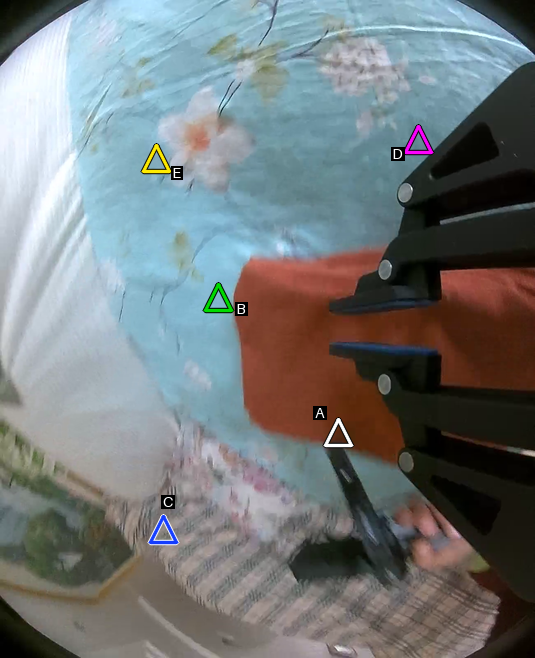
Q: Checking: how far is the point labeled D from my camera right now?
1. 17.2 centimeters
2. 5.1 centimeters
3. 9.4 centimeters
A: 3. 9.4 centimeters
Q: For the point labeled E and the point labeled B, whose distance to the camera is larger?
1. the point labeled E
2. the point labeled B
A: 2. the point labeled B
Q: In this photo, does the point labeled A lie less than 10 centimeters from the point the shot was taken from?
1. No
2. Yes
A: 1. No
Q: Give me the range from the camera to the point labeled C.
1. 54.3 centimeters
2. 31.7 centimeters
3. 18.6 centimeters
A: 1. 54.3 centimeters
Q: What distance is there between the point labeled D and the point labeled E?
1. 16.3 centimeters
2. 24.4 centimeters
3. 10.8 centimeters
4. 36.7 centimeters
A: 2. 24.4 centimeters
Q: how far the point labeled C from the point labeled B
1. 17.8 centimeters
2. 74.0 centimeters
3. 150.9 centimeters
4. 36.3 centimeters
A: 2. 74.0 centimeters
